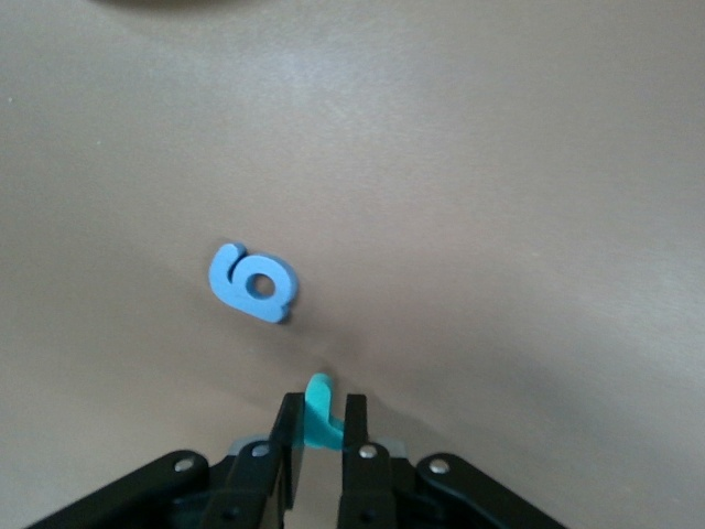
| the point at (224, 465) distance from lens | 0.121 m |
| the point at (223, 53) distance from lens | 0.159 m |
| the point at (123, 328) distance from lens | 0.177 m |
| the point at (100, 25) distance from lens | 0.161 m |
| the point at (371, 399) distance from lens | 0.174 m |
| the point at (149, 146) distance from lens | 0.166 m |
